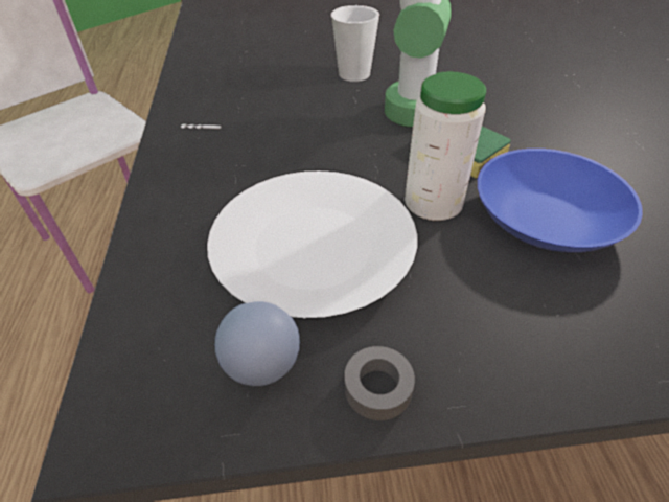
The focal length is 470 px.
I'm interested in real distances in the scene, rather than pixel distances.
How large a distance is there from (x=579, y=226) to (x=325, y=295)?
0.955 ft

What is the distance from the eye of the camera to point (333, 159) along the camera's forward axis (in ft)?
2.021

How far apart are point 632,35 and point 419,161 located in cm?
68.9

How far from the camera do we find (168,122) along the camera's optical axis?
687 mm

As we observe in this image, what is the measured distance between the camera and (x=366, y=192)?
540 mm

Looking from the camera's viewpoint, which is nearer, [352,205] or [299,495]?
[352,205]

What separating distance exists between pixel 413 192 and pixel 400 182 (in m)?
0.068

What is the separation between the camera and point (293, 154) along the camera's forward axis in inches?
24.64

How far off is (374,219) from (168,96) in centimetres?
42.9

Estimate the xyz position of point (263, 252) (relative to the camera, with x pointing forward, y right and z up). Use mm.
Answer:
(494, -74, -2)

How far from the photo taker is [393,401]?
0.360 meters

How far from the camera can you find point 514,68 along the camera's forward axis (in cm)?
79.2

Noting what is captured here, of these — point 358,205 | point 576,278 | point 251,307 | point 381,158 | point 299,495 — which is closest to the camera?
point 251,307

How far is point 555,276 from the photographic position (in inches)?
18.49

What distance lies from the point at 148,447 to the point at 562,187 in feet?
1.650

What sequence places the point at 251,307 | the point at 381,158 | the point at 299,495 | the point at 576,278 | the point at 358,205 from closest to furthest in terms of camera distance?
the point at 251,307 < the point at 576,278 < the point at 358,205 < the point at 381,158 < the point at 299,495

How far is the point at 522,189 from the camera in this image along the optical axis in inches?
21.91

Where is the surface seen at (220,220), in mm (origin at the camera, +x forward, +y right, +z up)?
(505, -122, 33)

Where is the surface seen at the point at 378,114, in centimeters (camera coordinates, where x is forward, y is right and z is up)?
(69.4, 6.5, 20.0)

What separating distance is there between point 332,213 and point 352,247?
58 millimetres

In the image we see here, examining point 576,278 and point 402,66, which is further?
point 402,66

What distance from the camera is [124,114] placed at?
62.81 inches
